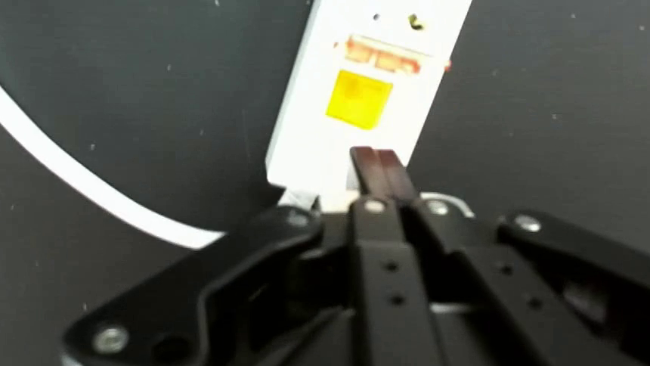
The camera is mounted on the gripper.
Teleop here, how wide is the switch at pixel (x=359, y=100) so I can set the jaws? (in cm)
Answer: 1.9
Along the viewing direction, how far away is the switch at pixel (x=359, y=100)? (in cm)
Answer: 20.0
